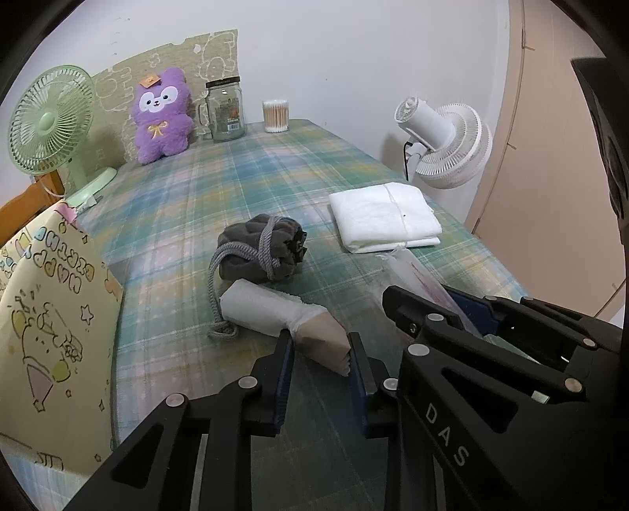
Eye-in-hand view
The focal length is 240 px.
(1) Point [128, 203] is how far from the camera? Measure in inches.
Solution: 10.6 inches
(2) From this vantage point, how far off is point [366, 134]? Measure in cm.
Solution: 65.7 centimetres
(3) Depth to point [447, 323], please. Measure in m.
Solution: 0.089 metres
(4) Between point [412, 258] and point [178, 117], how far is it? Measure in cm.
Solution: 52.7 centimetres
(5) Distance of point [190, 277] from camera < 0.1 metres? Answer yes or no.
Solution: no
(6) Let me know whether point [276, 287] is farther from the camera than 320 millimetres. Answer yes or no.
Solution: no
